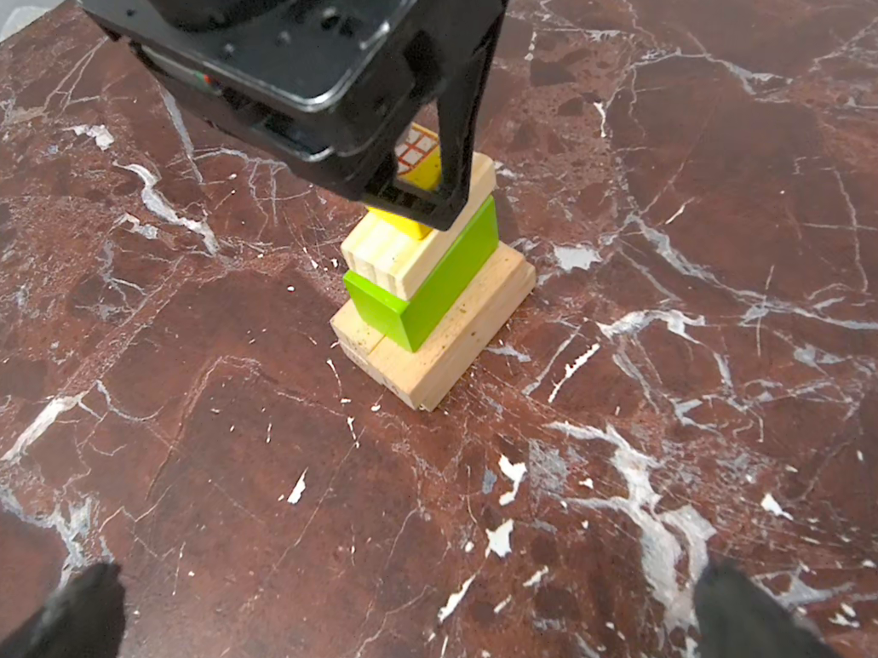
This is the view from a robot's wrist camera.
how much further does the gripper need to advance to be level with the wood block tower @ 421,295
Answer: 12.4 cm.
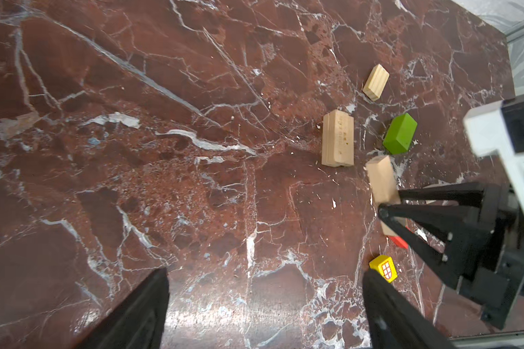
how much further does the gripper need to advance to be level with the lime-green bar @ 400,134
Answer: 30.1 cm.
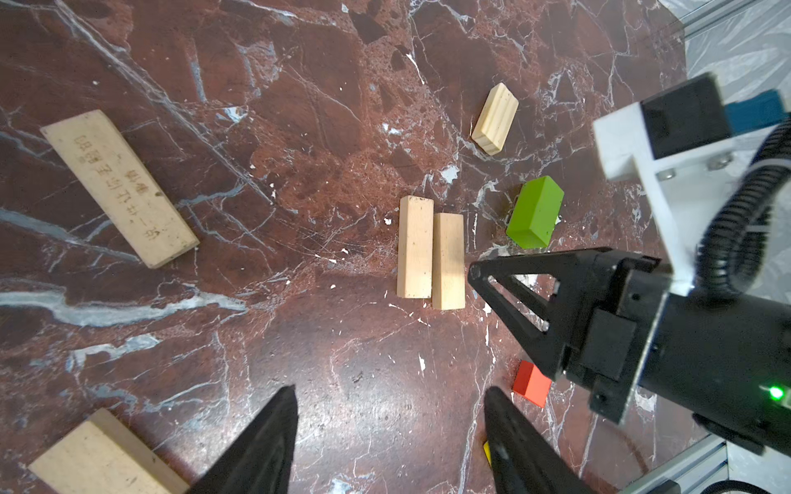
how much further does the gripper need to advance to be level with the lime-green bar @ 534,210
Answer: 18.8 cm.
